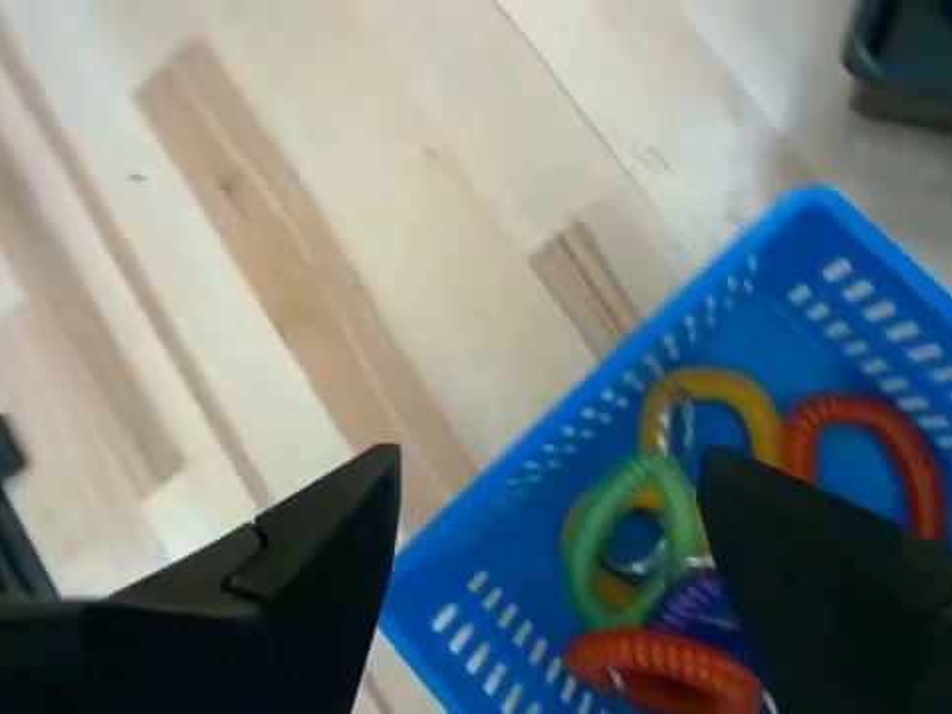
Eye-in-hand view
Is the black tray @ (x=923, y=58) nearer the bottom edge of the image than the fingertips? no
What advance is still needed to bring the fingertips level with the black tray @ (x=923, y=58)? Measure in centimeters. 11.3
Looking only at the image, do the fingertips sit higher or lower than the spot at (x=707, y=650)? higher
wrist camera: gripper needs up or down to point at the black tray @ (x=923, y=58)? up
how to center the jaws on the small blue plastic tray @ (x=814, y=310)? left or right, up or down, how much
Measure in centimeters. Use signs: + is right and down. 8.1, -0.5
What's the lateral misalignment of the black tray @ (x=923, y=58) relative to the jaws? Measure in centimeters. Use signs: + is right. 11.8
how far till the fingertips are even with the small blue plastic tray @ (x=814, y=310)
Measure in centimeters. 7.9
